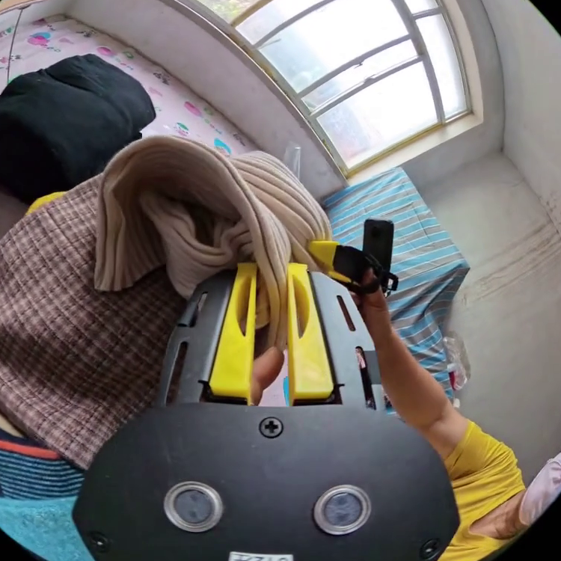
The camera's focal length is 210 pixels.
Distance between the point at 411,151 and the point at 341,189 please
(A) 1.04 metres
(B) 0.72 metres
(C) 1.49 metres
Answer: A
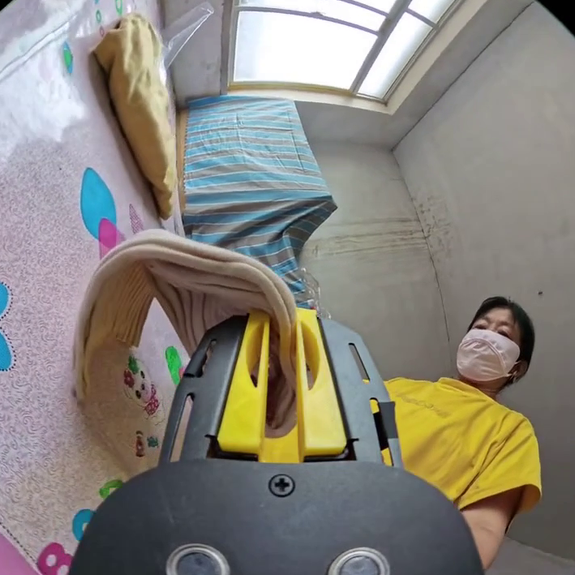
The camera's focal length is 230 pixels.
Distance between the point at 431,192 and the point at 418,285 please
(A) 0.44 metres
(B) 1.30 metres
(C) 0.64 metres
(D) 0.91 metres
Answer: B
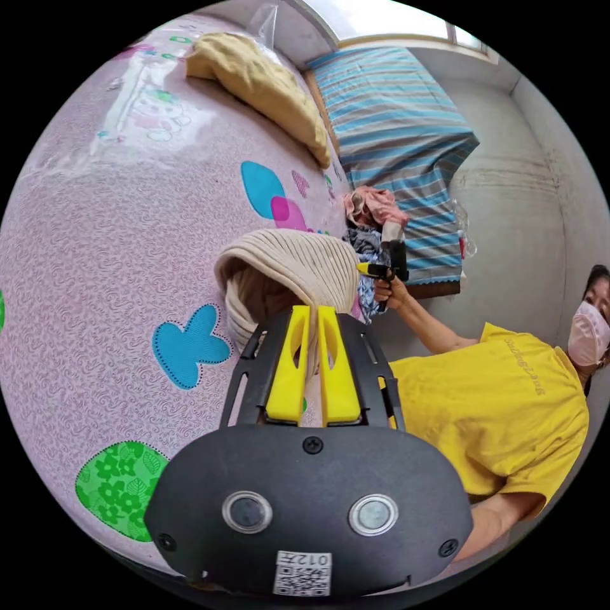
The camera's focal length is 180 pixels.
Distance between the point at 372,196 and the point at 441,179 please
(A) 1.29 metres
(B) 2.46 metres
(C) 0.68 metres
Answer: C
